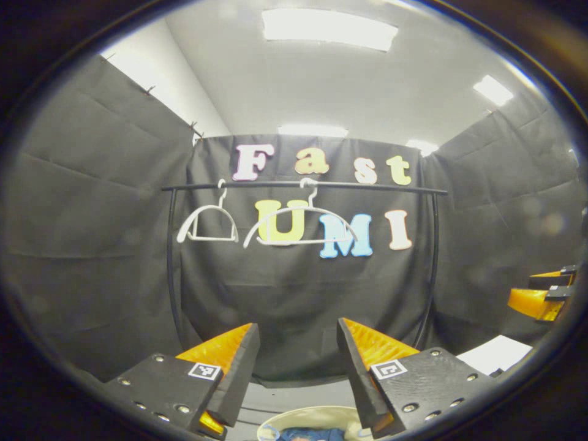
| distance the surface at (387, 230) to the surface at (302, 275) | 0.610 m. |
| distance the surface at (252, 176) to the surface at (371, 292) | 1.169 m. |
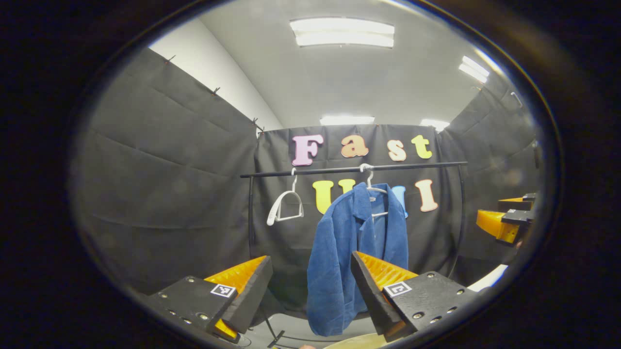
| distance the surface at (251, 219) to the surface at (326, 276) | 0.412 m. |
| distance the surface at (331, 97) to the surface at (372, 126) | 1.779 m. |
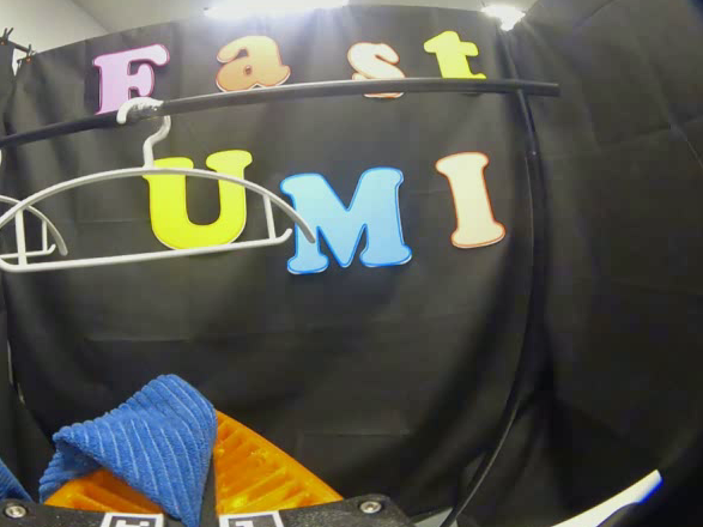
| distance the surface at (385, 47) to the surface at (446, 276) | 0.818 m. |
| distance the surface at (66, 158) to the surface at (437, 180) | 1.124 m. |
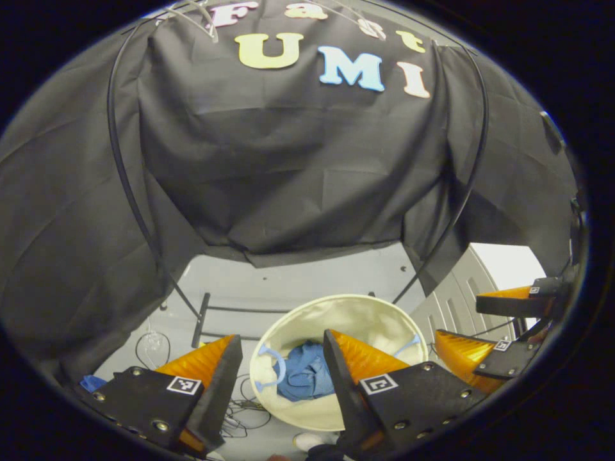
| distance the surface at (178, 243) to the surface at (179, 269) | 0.185 m. |
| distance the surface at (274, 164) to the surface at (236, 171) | 0.169 m. |
